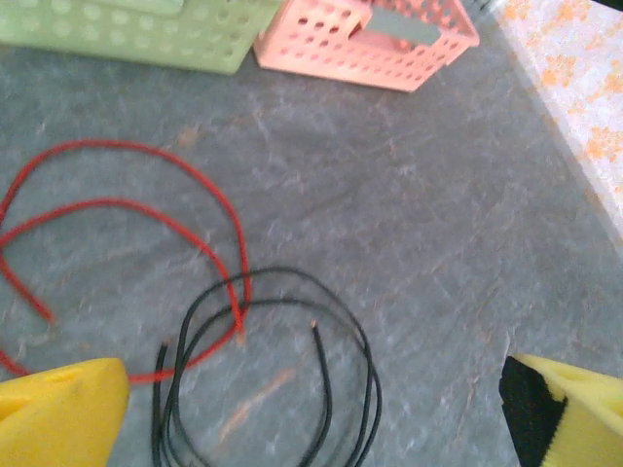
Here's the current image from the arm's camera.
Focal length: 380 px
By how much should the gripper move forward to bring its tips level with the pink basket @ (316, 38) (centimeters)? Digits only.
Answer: 26.9
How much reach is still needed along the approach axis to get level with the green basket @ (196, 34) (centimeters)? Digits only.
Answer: 21.4
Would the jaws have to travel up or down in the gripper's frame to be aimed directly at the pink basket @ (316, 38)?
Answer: up
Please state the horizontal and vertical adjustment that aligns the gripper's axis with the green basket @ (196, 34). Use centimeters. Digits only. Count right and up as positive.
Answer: (-7.8, 8.2)
